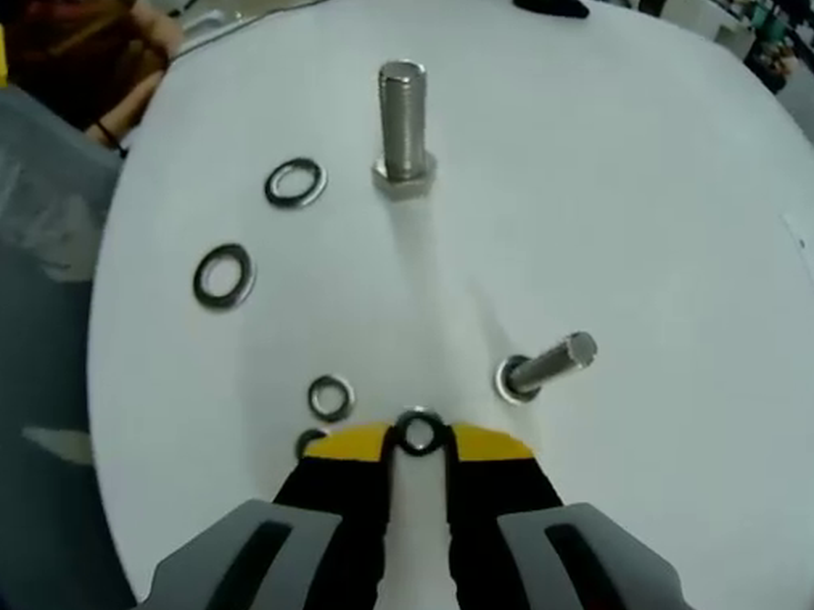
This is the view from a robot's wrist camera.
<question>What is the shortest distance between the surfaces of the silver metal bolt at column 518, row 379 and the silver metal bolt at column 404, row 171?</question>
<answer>9cm</answer>
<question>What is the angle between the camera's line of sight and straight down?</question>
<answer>21 degrees</answer>
